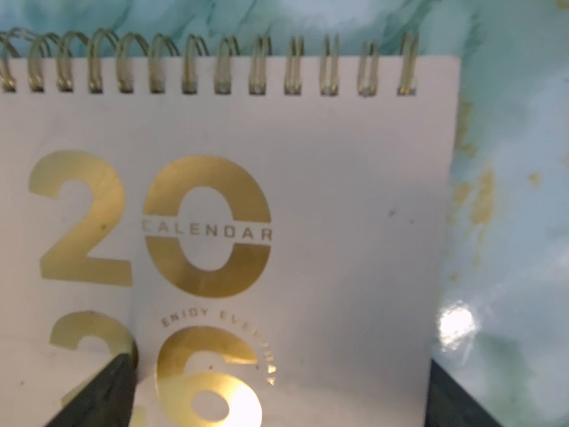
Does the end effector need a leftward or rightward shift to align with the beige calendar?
left

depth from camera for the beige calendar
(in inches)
3.0

